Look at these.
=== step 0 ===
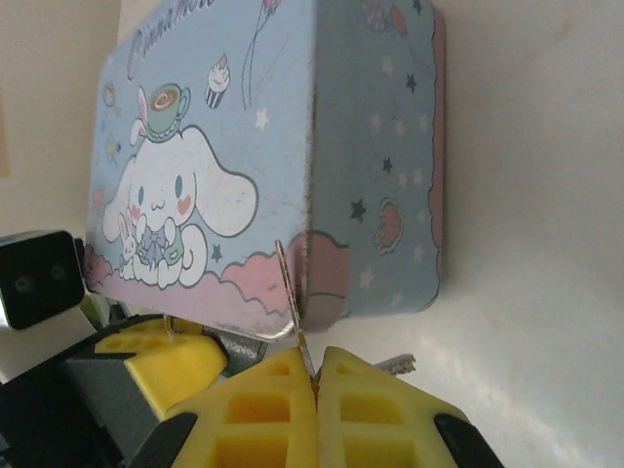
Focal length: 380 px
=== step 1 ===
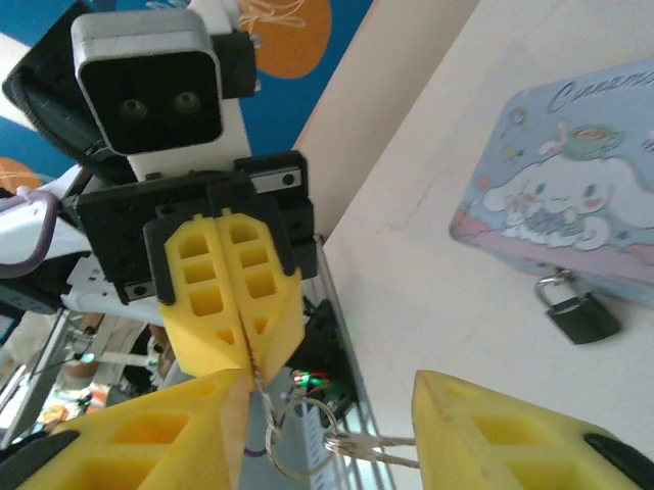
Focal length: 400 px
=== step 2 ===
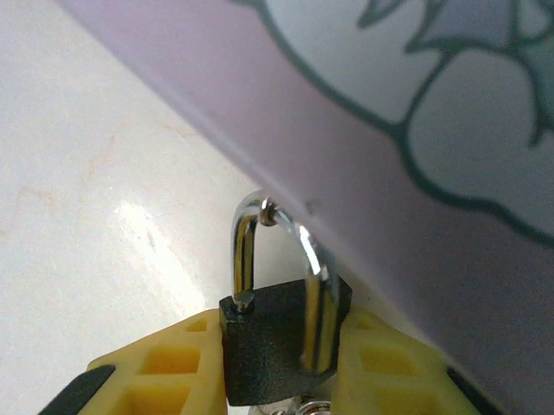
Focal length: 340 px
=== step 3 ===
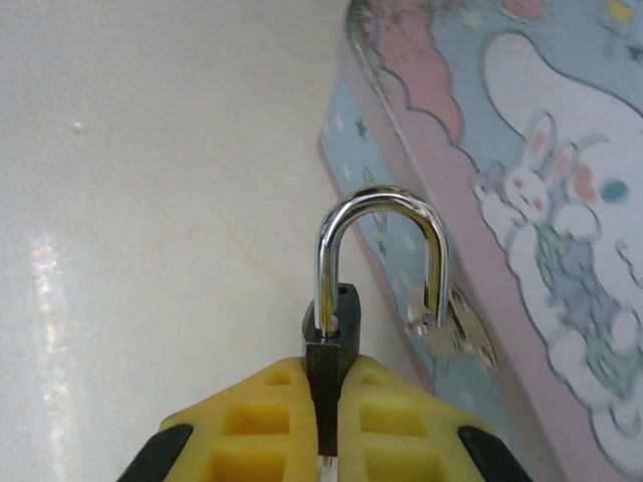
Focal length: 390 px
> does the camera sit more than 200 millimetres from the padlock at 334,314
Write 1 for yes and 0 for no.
0
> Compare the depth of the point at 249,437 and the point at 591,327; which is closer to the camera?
point at 249,437
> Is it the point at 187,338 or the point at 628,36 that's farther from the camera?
point at 187,338
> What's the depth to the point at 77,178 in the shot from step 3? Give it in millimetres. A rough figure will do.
152
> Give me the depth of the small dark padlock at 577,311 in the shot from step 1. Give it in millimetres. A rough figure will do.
253
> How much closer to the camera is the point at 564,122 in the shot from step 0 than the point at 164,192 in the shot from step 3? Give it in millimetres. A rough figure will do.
37
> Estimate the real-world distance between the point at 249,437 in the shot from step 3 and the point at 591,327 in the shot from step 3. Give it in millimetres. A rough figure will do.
78
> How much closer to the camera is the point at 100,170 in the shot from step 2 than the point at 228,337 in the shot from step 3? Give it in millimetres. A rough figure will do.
33
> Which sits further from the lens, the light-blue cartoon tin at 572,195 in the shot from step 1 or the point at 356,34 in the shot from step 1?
point at 356,34 in the shot from step 1
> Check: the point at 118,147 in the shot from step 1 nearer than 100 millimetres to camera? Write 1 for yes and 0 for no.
0
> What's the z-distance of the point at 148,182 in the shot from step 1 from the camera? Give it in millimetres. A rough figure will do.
165
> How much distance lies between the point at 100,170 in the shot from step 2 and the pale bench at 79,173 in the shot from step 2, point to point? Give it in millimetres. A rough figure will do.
9
